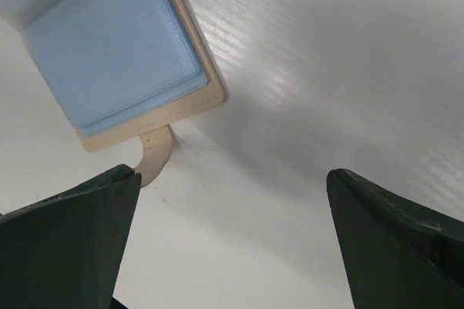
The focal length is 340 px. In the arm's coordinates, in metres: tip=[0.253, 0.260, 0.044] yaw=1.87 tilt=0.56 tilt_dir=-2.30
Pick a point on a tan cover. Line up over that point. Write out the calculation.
Tan cover: pixel (212, 72)
Spot straight below the gripper: (252, 143)
Gap right in the picture ≈ -0.022 m
Gap up in the picture ≈ 0.036 m
Picture right, in the arm's axes = (cos(yaw), sin(yaw)) = (cos(1.87), sin(1.87)) = (-0.295, 0.956)
Picture up, in the arm's axes = (-sin(yaw), cos(yaw)) = (-0.956, -0.295)
Move = gap right × picture right + gap up × picture up = -0.022 × (-0.295, 0.956) + 0.036 × (-0.956, -0.295) = (-0.028, -0.032) m
Target = tip + move = (0.253, 0.260) + (-0.028, -0.032) = (0.225, 0.228) m
Length of the move = √((-0.028)² + (-0.032)²) = 0.043 m
Lined up before moving (within 0.02 m)? 0.043 ≥ 0.02, so no
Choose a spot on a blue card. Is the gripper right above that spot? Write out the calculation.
Blue card: pixel (114, 49)
Spot straight below the gripper: (252, 143)
Gap right in the picture ≈ -0.077 m
Gap up in the picture ≈ 0.046 m
Picture right, in the arm's axes = (cos(yaw), sin(yaw)) = (cos(1.87), sin(1.87)) = (-0.295, 0.956)
Picture up, in the arm's axes = (-sin(yaw), cos(yaw)) = (-0.956, -0.295)
Move = gap right × picture right + gap up × picture up = -0.077 × (-0.295, 0.956) + 0.046 × (-0.956, -0.295) = (-0.021, -0.087) m
Target = tip + move = (0.253, 0.260) + (-0.021, -0.087) = (0.232, 0.173) m
Length of the move = √((-0.021)² + (-0.087)²) = 0.089 m
Lined up (within 0.02 m)? 0.089 ≥ 0.02, so no
